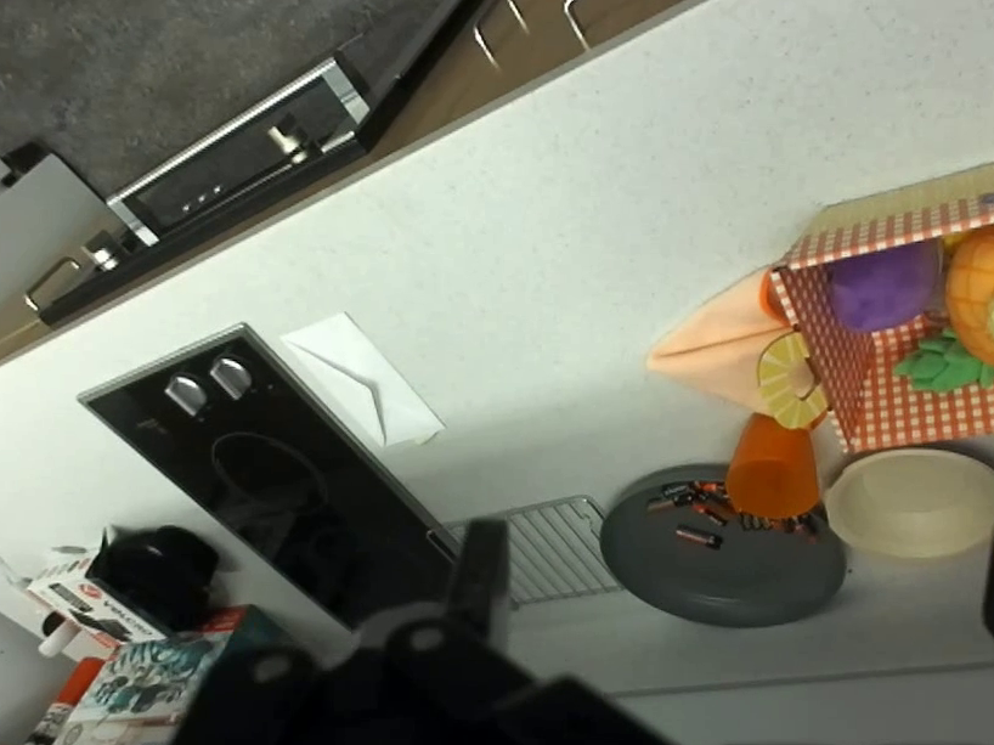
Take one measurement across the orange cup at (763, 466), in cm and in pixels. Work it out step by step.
True size ≈ 7.4 cm
Edges: (733, 459), (816, 478)
Size in the image = sqrt((816 - 733)^2 + (478 - 459)^2) = 85 px
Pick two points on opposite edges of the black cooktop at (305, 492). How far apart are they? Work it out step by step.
True size ≈ 44.3 cm
Edges: (160, 361), (423, 600)
Size in the image = sqrt((423 - 160)^2 + (600 - 361)^2) = 355 px
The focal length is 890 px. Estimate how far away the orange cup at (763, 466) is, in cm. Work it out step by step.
Distance = focal length * true size / size in the image = 890 * 7.4 / 85 = 77.5 cm
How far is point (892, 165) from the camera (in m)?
0.62
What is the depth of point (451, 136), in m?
0.68
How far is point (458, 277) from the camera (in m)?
0.78
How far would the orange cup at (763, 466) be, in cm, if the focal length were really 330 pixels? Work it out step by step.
Distance = focal length * true size / size in the image = 330 * 7.4 / 85 = 28.7 cm
